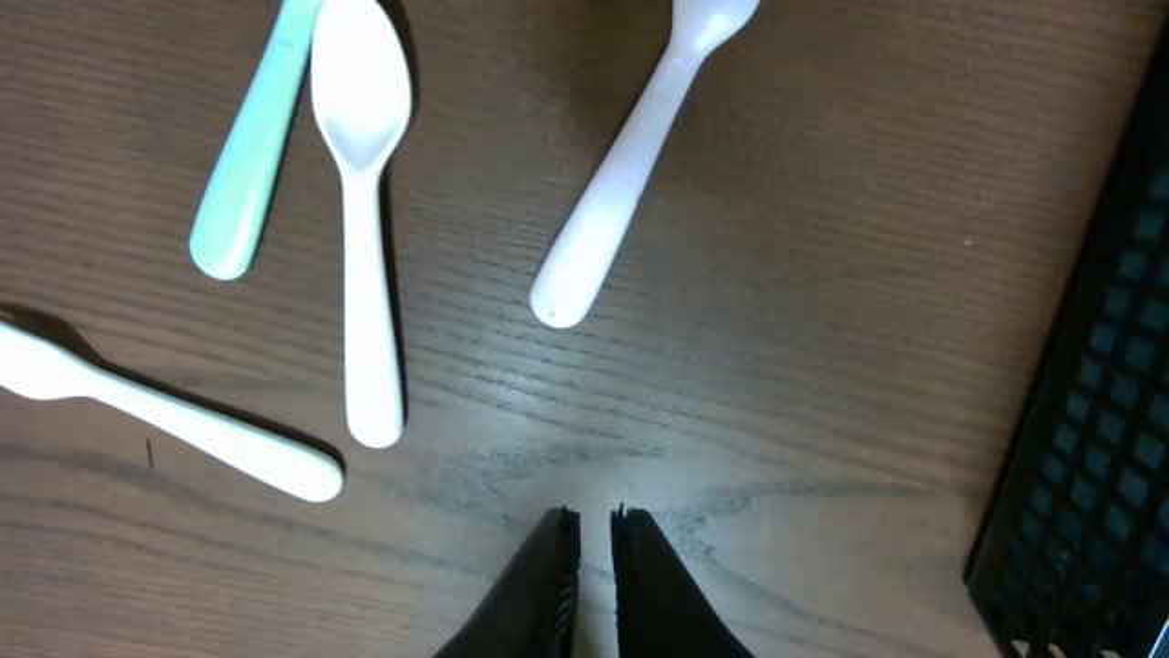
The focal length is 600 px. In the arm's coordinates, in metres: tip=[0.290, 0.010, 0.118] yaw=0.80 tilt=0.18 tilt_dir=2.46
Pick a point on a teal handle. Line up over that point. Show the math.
Teal handle: at (232, 209)
Spot straight below the gripper: (593, 322)
Error right in the picture ≈ -0.126 m
Error up in the picture ≈ 0.042 m
Picture right, in the arm's axes = (cos(yaw), sin(yaw)) = (cos(0.80), sin(0.80)) = (0.697, 0.717)
Picture up, in the arm's axes = (-sin(yaw), cos(yaw)) = (-0.717, 0.697)
Move = error right × picture right + error up × picture up = -0.126 × (0.697, 0.717) + 0.042 × (-0.717, 0.697) = (-0.118, -0.061) m
Goal = tip + move = (0.290, 0.010) + (-0.118, -0.061) = (0.172, -0.051) m
Length of the move = √((-0.118)² + (-0.061)²) = 0.133 m
Lined up before moving (within 0.02 m)? 0.133 ≥ 0.02, so no
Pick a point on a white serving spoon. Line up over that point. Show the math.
White serving spoon: at (578, 262)
Spot straight below the gripper: (593, 322)
Error right in the picture ≈ -0.006 m
Error up in the picture ≈ 0.023 m
Picture right, in the arm's axes = (cos(yaw), sin(yaw)) = (cos(0.80), sin(0.80)) = (0.697, 0.717)
Picture up, in the arm's axes = (-sin(yaw), cos(yaw)) = (-0.717, 0.697)
Move = error right × picture right + error up × picture up = -0.006 × (0.697, 0.717) + 0.023 × (-0.717, 0.697) = (-0.021, 0.012) m
Goal = tip + move = (0.290, 0.010) + (-0.021, 0.012) = (0.269, 0.022) m
Length of the move = √((-0.021)² + 0.012²) = 0.024 m
Lined up before moving (within 0.02 m)? 0.024 ≥ 0.02, so no
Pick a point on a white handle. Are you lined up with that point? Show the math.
White handle: at (371, 348)
Spot straight below the gripper: (593, 322)
Error right in the picture ≈ -0.082 m
Error up in the picture ≈ -0.009 m
Picture right, in the arm's axes = (cos(yaw), sin(yaw)) = (cos(0.80), sin(0.80)) = (0.697, 0.717)
Picture up, in the arm's axes = (-sin(yaw), cos(yaw)) = (-0.717, 0.697)
Move = error right × picture right + error up × picture up = -0.082 × (0.697, 0.717) + (-0.009) × (-0.717, 0.697) = (-0.051, -0.065) m
Goal = tip + move = (0.290, 0.010) + (-0.051, -0.065) = (0.239, -0.055) m
Length of the move = √((-0.051)² + (-0.065)²) = 0.083 m
Lined up (within 0.02 m)? 0.083 ≥ 0.02, so no
